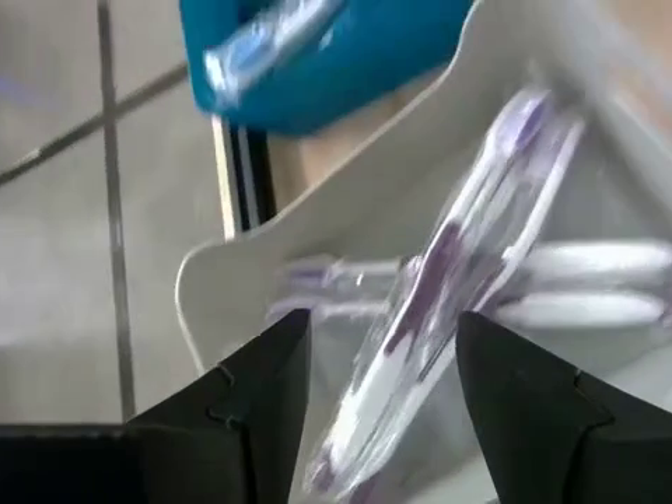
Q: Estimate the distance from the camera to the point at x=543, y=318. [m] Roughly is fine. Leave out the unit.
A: 0.19
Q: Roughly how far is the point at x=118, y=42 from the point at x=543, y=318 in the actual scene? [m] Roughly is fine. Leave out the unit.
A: 2.13
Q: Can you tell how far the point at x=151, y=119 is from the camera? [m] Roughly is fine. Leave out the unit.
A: 1.68
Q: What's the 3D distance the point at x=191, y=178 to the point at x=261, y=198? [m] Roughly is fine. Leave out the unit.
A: 1.34
